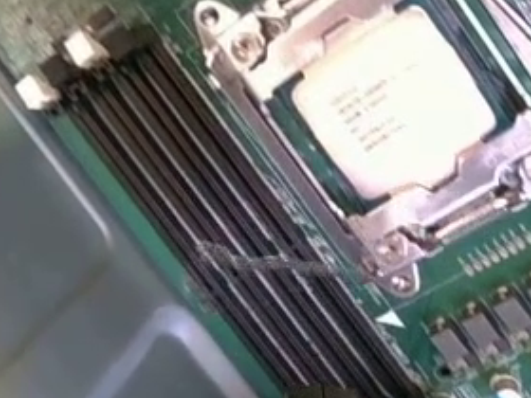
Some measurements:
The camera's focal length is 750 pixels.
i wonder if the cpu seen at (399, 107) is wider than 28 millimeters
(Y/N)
Y
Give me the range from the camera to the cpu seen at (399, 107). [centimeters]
The z-distance from the camera to the cpu seen at (399, 107) is 19.7 centimeters.
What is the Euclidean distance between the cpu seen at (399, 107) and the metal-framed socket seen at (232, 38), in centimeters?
Measured in 3D, the distance from the cpu seen at (399, 107) to the metal-framed socket seen at (232, 38) is 4.9 centimeters.
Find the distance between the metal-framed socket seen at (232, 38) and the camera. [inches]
Relative to the camera, the metal-framed socket seen at (232, 38) sits at a depth of 8.0 inches.
